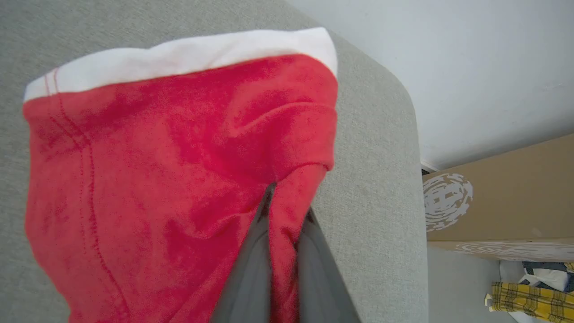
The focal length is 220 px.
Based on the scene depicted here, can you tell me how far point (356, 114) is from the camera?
28.1 cm

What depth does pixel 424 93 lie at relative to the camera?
1.740 feet

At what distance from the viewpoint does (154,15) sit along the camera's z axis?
0.193m

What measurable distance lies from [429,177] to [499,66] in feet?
1.308

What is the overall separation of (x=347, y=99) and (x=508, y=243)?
0.584 metres

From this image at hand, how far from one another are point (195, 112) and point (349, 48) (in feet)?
0.895

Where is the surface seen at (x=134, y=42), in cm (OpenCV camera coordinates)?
(-12.6, -11.1, 17.5)

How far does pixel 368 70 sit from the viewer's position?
32.9cm

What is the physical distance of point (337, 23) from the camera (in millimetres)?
429

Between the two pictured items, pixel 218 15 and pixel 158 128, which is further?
pixel 218 15

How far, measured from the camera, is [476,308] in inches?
31.21

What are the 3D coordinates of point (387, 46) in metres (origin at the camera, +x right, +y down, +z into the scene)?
(0.205, -0.271, 0.448)

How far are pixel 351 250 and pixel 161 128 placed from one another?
0.199 meters

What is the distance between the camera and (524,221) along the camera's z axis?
0.485m

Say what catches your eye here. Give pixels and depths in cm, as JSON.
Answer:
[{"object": "cardboard box", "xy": [493, 201], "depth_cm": 55.8}]

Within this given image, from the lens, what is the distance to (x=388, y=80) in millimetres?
349

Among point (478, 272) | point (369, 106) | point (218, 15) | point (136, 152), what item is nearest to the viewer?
point (136, 152)

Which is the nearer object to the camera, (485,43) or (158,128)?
(158,128)
